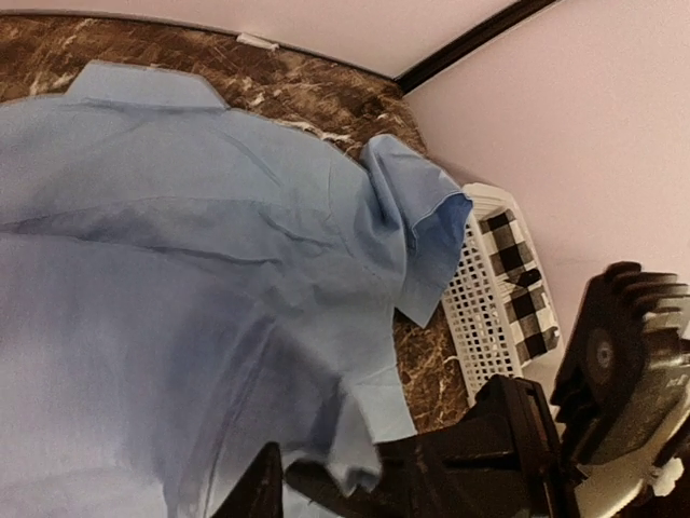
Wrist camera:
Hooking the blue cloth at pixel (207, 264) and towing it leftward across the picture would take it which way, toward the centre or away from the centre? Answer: Away from the centre
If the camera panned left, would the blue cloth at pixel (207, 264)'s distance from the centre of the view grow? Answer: No
